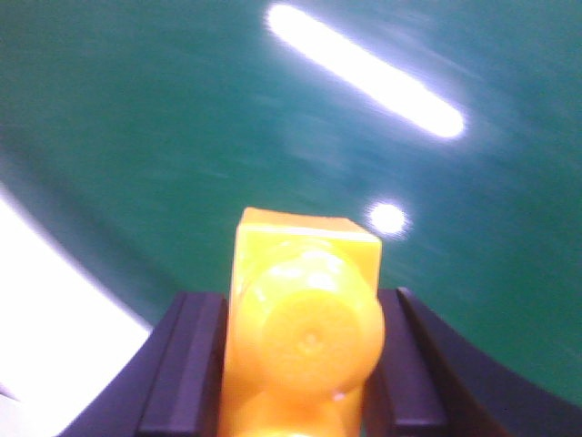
The camera sees the spot at (49, 43) at a depth of 30.7cm.
Of the spot at (563, 106) and the spot at (51, 206), the more remote from the camera is the spot at (563, 106).
In this image, the depth of the spot at (287, 20) is roughly 33.1cm.
The distance from the camera to the spot at (369, 297) is 8.5cm.
